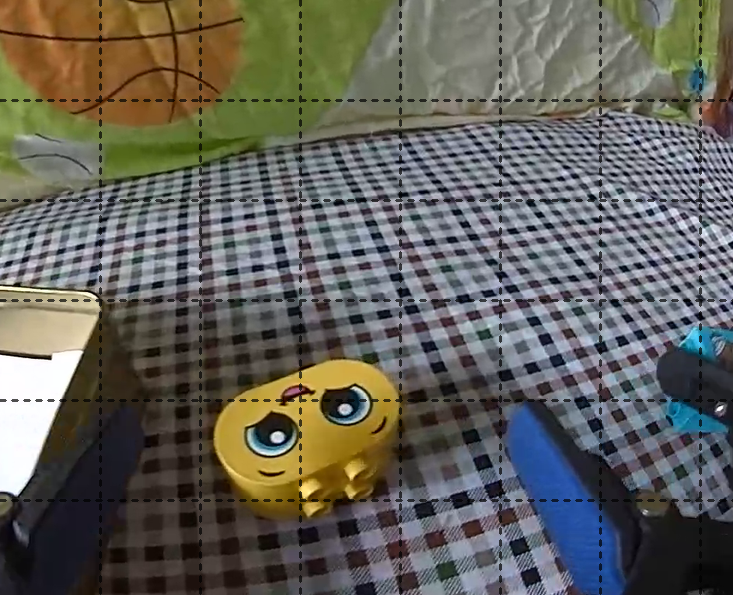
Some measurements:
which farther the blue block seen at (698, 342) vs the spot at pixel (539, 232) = The spot at pixel (539, 232)
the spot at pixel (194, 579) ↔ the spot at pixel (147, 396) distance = 0.08 meters
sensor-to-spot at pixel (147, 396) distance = 0.18 meters
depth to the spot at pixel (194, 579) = 0.13 meters
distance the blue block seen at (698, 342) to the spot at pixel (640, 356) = 0.05 meters
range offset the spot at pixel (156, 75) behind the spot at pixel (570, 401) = 0.06 meters
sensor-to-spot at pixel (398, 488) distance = 0.16 meters
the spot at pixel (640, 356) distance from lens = 0.20 meters
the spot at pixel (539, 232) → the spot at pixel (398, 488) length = 0.18 meters
